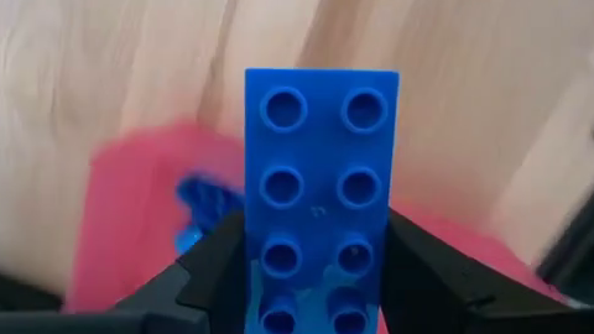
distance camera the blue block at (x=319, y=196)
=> 3.4 in, roughly.
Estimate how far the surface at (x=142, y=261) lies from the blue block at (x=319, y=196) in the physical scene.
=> About 9.5 in, straight-line.
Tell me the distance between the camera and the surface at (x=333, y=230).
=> It's about 3.5 in away.
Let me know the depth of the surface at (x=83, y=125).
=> It's 9.8 in away.
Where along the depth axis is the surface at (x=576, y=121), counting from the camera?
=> I'd say 8.8 in.
